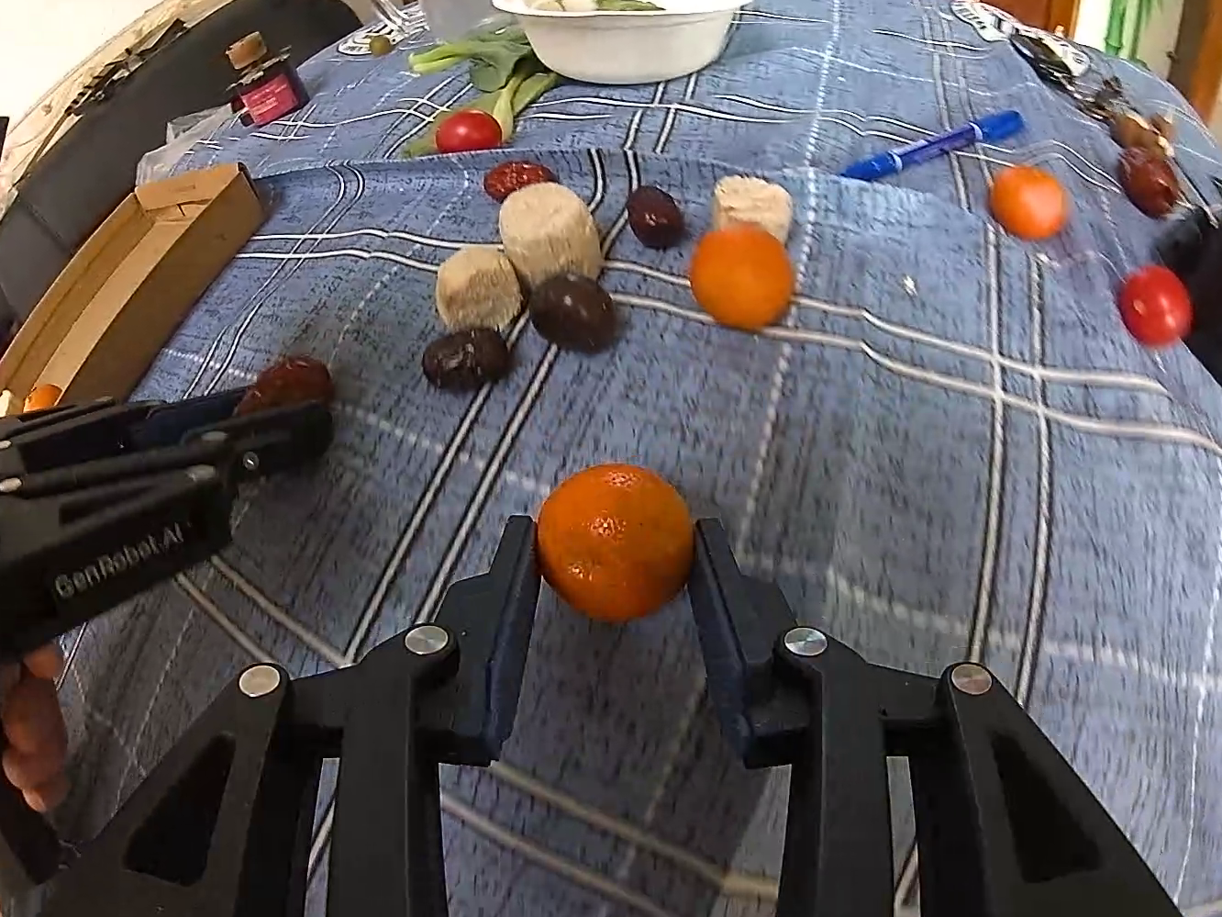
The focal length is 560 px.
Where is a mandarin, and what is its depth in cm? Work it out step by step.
Location: (614, 532)
Edges: (615, 464), (615, 621)
Apparent size = 621 - 464 = 157 px
Real size ≈ 3.2 cm
Depth = focal length × real size / apparent size = 560 × 3.2 / 157 = 11.4 cm
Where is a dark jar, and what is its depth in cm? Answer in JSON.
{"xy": [267, 94], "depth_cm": 38.2}
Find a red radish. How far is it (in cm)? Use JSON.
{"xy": [466, 131], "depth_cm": 24.5}
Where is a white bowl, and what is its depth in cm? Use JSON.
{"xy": [598, 48], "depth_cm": 25.5}
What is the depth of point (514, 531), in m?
0.112
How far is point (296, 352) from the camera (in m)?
0.203
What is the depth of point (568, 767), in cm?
10.5
